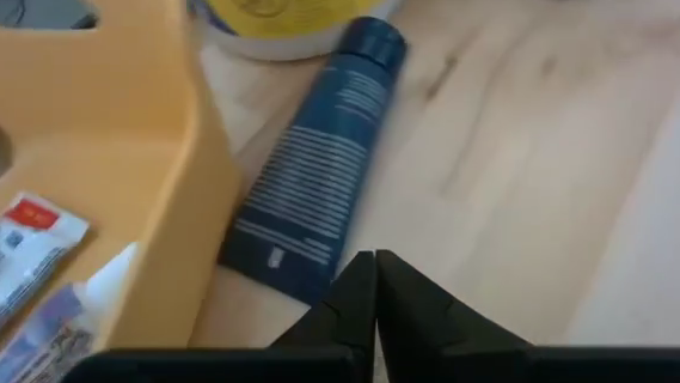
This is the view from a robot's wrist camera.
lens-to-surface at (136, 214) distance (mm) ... 146
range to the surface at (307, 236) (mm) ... 126
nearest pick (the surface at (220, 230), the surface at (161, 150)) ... surface at (220, 230)
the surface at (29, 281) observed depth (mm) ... 127
